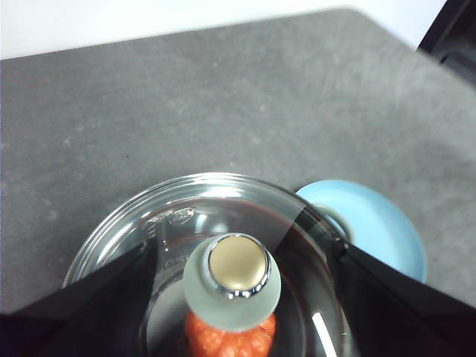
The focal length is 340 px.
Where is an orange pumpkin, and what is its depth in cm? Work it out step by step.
Pixel: (209, 341)
Edge pixels: (186, 334), (272, 336)
Size in pixels = sqrt((272 - 186)**2 + (336 - 334)**2) = 86 px
Real size ~ 7.6 cm
Depth = focal length * real size / size in pixels = 340 * 7.6 / 86 = 30.0 cm
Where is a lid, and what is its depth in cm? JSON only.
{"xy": [245, 239], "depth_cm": 23.7}
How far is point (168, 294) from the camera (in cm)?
36.2
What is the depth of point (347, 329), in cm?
28.7
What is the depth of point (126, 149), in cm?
51.8
